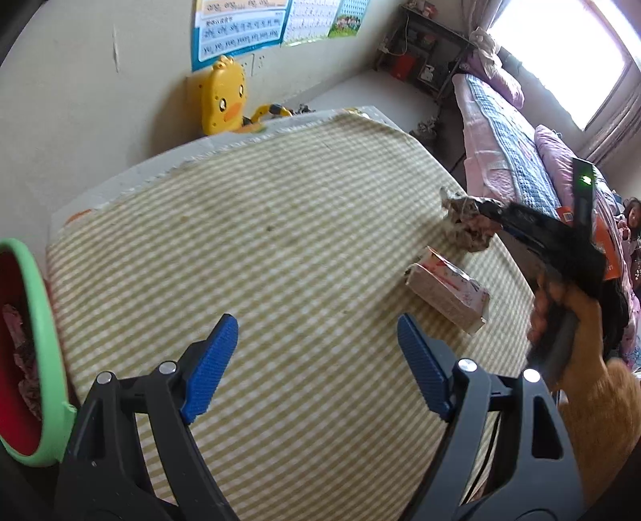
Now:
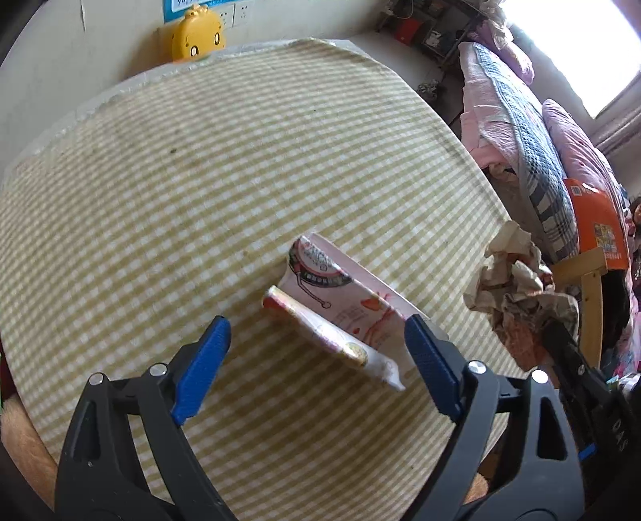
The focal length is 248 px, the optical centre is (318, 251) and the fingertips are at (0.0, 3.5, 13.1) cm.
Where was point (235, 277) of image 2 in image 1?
[340, 330]
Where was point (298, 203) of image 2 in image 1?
[373, 272]
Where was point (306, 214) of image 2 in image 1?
[380, 279]
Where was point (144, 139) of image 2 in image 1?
[237, 214]
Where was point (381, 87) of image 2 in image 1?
[409, 159]
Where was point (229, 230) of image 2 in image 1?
[331, 295]
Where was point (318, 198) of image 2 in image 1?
[386, 267]
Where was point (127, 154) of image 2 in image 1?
[224, 227]
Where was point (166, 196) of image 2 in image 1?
[275, 269]
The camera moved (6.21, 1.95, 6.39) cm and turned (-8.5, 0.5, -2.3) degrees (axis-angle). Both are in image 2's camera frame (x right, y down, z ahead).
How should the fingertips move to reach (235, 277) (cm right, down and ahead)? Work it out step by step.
In image 1: (340, 330)
Lens distortion: small
Corrected for the turn = (340, 330) rotated by (8.5, -0.5, 2.3) degrees = (335, 292)
Shift in x = 335 - 235 = 100 px
Pixels from centre = 335 - 318 = 17 px
Depth = (focal length * move right - pixels from centre * move ahead) / shift = (248 * 6.21 - 17 * 6.39) / 100 = (1540.08 - 108.63) / 100 = 1431.45 / 100 = 14.3 cm
Right of the camera ~ -5.1 cm
Down from the camera ~ 1.6 cm
From the fingertips = (right, down, depth) - fingertips = (-5.1, 1.6, 14.3) - (0.0, 3.5, 13.1) = (-5.1, -1.9, 1.2) cm
Would the fingertips close on that exact spot? no
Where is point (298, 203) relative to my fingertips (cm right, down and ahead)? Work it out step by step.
In image 1: (373, 272)
Lens distortion: small
Corrected for the turn = (373, 272) rotated by (8.5, -0.5, 2.3) degrees = (370, 237)
Shift in x = 370 - 298 = 72 px
Pixels from centre = 370 - 318 = 52 px
Depth = (focal length * move right - pixels from centre * move ahead) / shift = (248 * 6.21 - 52 * 6.39) / 72 = (1540.08 - 332.28) / 72 = 1207.8 / 72 = 16.8 cm
Right of the camera = (x - centre x) * depth / focal length = (298 - 318) * 16.8 / 248 = -1.4 cm
Down from the camera = (y - centre y) * depth / focal length = (203 - 251) * 16.8 / 248 = -3.3 cm
From the fingertips = (right, down, depth) - fingertips = (-1.4, -3.3, 16.8) - (0.0, 3.5, 13.1) = (-1.4, -6.8, 3.7) cm
Would the fingertips close on that exact spot? no
